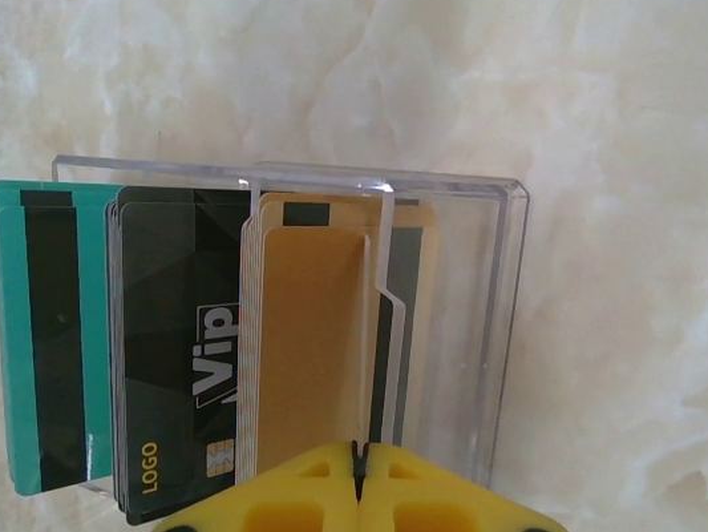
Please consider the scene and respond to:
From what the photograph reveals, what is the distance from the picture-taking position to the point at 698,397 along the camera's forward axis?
0.123 m

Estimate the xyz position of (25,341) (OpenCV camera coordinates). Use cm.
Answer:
(-9.2, 2.1, 14.5)

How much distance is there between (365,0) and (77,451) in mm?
162

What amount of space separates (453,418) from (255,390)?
6.4 cm

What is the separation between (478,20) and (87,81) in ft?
0.607

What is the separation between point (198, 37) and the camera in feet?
0.654

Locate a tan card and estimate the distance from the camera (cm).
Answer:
[306, 345], 12.7 cm

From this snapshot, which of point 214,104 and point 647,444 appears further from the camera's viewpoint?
point 214,104

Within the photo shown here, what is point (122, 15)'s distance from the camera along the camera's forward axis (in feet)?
0.727

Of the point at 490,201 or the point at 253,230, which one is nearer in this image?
the point at 253,230

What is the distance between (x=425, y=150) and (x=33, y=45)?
222 millimetres

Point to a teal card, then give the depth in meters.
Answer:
(53, 345), 0.148 meters

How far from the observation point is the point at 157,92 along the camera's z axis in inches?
8.48

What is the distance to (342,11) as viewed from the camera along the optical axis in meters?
0.165

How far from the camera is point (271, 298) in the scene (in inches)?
4.77

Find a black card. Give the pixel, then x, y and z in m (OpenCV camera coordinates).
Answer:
(173,359), at (-0.048, 0.025, 0.139)

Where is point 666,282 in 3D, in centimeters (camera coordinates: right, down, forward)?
(7.5, 0.4, 12.5)

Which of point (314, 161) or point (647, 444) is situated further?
point (314, 161)

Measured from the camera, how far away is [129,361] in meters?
0.133

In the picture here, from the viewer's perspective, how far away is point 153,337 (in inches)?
5.34

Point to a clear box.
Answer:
(465, 305)
